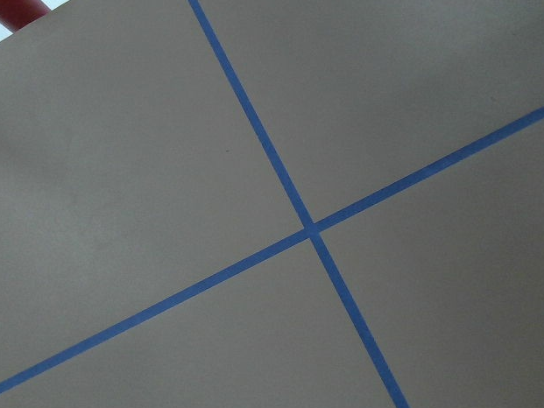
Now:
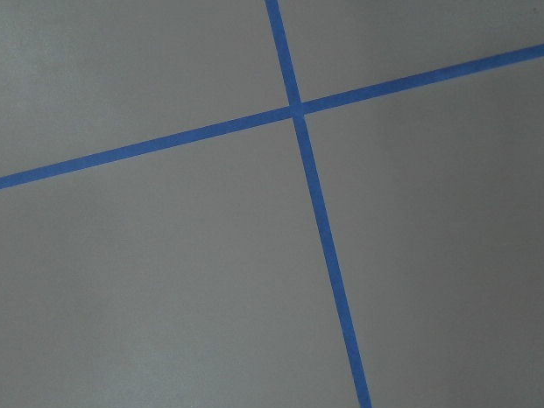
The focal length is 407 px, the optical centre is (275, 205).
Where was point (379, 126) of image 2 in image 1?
[388, 227]
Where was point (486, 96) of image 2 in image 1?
[476, 178]
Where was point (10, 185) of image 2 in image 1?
[80, 352]
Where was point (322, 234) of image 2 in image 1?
[364, 339]
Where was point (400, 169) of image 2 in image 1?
[419, 260]
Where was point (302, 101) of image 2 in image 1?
[314, 221]
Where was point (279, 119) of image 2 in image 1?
[298, 241]
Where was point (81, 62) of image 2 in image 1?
[128, 233]
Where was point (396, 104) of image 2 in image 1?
[397, 205]
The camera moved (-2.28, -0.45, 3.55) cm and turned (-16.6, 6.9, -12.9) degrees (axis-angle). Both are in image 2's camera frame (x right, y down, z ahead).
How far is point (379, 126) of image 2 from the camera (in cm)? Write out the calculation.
Same point in image 1: (388, 227)
Lens distortion: small
Corrected for the turn = (388, 227) rotated by (16.6, -6.9, 12.9) degrees = (344, 129)
Disparity in x = 344 - 379 = -35 px
Pixels from centre = 344 - 275 = 69 px
Depth = (focal length * move right - pixels from centre * move ahead) / disparity = (407 * (-2.28) - 69 * 3.55) / (-35) = (-927.96 - 244.95) / (-35) = -1172.91 / (-35) = 33.5 cm
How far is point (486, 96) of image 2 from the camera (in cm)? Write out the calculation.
Same point in image 1: (476, 178)
Lens distortion: small
Corrected for the turn = (476, 178) rotated by (16.6, -6.9, 12.9) degrees = (440, 101)
Disparity in x = 440 - 486 = -46 px
Pixels from centre = 440 - 275 = 165 px
Depth = (focal length * move right - pixels from centre * move ahead) / disparity = (407 * (-2.28) - 165 * 3.55) / (-46) = (-927.96 - 585.75) / (-46) = -1513.71 / (-46) = 32.9 cm
